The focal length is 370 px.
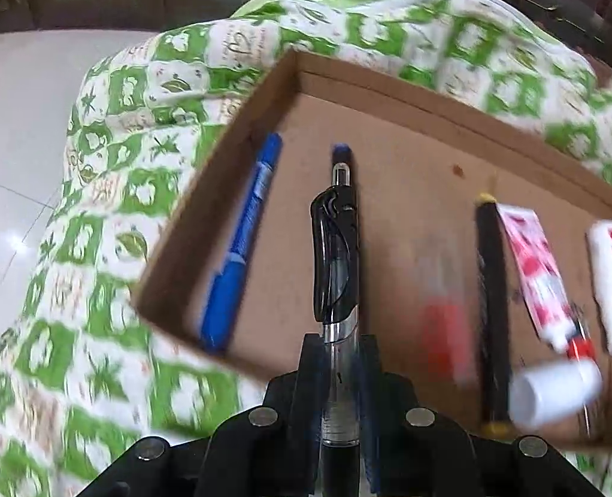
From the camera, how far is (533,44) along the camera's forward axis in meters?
0.21

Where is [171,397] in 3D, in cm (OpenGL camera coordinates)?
(-6.6, -7.2, -16.0)

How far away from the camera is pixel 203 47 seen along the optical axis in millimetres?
235

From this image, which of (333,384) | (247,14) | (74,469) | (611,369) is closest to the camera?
(333,384)

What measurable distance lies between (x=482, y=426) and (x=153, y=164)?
258 mm

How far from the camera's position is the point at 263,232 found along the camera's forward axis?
206mm

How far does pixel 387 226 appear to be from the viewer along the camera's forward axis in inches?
8.49

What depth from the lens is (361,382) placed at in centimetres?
9.3

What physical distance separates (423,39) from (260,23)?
122 mm

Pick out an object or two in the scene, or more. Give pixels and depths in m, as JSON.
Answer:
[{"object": "blue marker", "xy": [244, 249], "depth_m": 0.194}, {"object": "cardboard tray", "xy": [175, 315], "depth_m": 0.176}, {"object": "black retractable pen", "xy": [339, 315], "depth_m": 0.106}, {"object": "black marker", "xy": [342, 157], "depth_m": 0.218}]

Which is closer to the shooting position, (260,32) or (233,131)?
(233,131)

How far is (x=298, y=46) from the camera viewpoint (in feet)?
0.77

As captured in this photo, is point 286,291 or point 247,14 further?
point 247,14

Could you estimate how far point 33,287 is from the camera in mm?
208

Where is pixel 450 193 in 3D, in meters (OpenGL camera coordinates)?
(0.097, 0.037, -0.233)

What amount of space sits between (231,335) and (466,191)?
17.9cm

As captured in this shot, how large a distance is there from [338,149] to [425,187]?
2.51 inches

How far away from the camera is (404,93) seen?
236 mm
